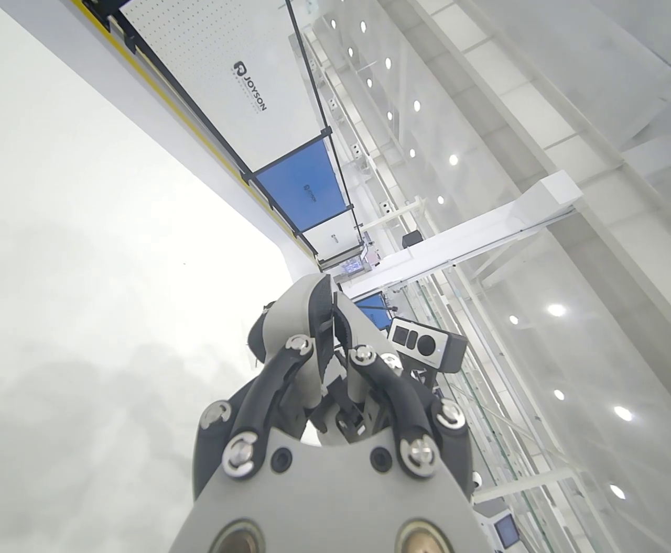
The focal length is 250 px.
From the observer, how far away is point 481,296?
453.3cm

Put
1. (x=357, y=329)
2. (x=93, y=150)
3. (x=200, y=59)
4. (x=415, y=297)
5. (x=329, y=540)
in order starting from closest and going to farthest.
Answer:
(x=329, y=540)
(x=357, y=329)
(x=93, y=150)
(x=200, y=59)
(x=415, y=297)

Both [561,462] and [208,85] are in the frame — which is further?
[561,462]

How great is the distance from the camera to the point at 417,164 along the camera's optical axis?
182.74 inches

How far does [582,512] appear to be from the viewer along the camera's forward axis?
329.5 cm

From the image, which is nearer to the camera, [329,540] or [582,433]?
[329,540]

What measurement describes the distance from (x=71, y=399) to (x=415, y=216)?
17.323ft

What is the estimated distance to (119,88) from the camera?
1.081 meters

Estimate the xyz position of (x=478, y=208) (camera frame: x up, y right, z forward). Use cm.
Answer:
(129.7, 230.4, 367.2)

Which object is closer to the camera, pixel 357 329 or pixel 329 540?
pixel 329 540

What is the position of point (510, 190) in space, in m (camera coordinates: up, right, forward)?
(1.326, 2.343, 3.053)

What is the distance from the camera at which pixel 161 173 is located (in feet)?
1.147

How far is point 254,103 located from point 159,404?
2157 mm

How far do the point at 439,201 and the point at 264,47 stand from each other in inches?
154.02

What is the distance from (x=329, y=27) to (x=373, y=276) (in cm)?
538.7

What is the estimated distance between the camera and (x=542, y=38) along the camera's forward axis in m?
2.137

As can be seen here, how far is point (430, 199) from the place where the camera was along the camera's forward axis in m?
4.623

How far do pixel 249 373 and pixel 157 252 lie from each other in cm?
21.0

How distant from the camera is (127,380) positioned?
199 millimetres

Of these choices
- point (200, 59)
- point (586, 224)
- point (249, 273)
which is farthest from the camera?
point (586, 224)

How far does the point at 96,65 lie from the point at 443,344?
1.714 m

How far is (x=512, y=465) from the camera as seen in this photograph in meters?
4.315

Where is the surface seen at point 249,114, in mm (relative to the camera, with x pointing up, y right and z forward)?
(1347, -595, 1790)
